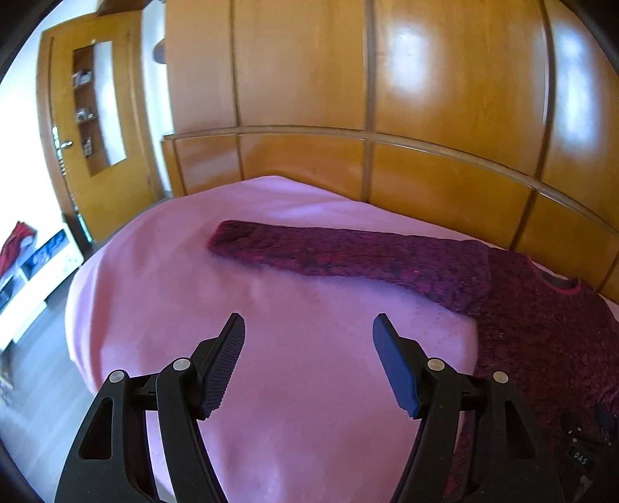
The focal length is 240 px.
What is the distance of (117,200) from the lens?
5.344ft

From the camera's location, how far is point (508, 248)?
0.41 meters

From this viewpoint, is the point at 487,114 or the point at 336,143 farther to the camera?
the point at 336,143

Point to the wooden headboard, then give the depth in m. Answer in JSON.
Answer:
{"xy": [425, 181], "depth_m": 0.445}

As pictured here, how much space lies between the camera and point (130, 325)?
237 millimetres

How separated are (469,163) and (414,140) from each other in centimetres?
12.7

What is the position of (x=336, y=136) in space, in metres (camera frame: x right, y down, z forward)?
(0.069, -0.279, 0.493)

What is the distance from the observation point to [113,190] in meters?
1.56

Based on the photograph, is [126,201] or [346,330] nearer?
[346,330]

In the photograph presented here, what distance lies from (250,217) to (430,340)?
1.197ft

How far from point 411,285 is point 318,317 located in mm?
117

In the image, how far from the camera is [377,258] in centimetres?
30.3

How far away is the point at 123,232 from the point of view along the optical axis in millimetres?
388

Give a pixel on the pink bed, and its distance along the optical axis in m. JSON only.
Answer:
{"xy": [163, 278], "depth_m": 0.305}

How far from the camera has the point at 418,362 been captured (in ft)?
0.25

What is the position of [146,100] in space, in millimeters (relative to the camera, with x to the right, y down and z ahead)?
(-1499, -1485, 1491)

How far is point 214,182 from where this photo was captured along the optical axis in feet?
2.58

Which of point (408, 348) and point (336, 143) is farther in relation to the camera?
point (336, 143)
